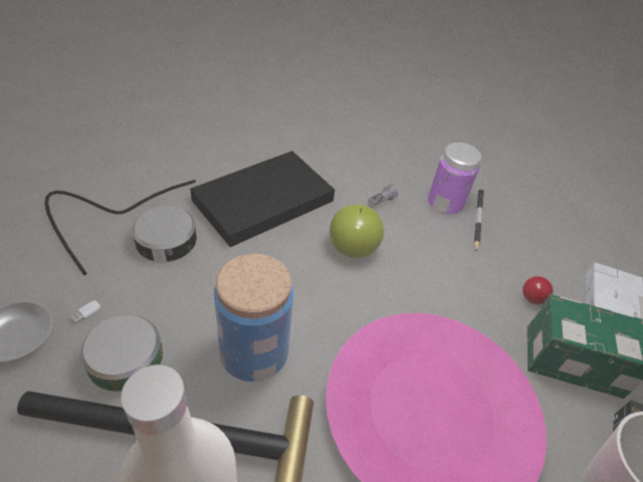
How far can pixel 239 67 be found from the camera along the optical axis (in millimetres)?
1087

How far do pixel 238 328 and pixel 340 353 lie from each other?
5.97 inches

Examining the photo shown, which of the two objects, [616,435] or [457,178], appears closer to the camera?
[616,435]

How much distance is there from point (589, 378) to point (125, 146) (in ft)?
2.57

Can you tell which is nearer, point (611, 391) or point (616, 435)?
point (616, 435)

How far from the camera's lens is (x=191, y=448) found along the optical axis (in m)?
0.29

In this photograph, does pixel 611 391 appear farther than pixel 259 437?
Yes

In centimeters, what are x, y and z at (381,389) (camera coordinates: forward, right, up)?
(59.0, 7.0, -17.5)

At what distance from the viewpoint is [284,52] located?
3.786 feet

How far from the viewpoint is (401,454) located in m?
0.54

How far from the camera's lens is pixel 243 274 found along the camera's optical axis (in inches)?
20.21

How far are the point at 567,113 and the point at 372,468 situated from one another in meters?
0.90

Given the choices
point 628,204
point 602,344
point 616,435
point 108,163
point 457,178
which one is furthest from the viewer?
point 628,204

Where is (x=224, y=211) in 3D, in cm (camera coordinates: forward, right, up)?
(73.7, -14.3, 4.4)

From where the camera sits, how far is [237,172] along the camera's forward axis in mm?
802

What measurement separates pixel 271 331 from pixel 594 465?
14.09 inches

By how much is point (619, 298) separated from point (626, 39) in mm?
1052

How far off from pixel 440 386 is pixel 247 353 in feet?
0.78

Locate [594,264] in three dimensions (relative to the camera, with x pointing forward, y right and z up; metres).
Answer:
(0.735, 0.401, -0.035)

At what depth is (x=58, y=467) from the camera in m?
0.50

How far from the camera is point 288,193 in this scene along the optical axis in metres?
0.78

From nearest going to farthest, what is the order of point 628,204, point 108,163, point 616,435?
point 616,435
point 108,163
point 628,204

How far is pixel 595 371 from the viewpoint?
1.949ft
